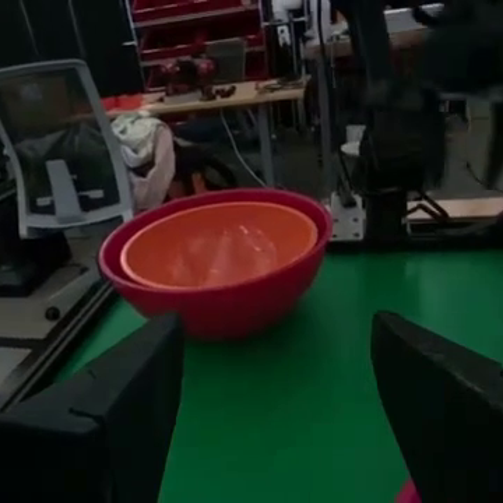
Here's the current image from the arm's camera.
Q1. Please estimate the fingertips' distance from the red bowl located at (x=225, y=313). Measure in inches. Tell me briefly.
A1. From the fingertips, the distance to the red bowl located at (x=225, y=313) comes to 12.4 inches.

